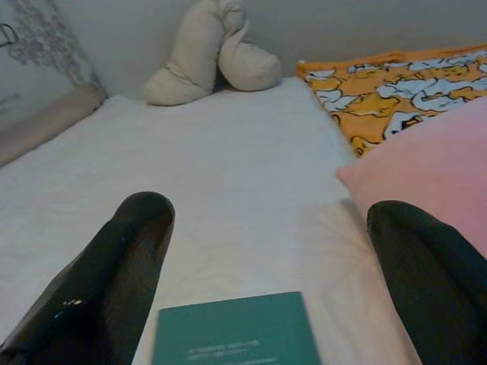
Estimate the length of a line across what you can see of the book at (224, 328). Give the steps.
Actual size: about 15.1 cm
Endpoints: (157, 328), (310, 328)
Size in the image = 310 - 157 = 153 px
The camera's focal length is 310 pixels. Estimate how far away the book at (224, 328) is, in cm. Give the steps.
Distance = focal length * actual size / size in the image = 310 * 15.1 / 153 = 30.6 cm
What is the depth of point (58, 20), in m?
1.087
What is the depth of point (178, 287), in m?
0.351
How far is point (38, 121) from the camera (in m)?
0.903
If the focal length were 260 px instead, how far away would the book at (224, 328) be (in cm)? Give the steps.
Distance = focal length * actual size / size in the image = 260 * 15.1 / 153 = 25.7 cm
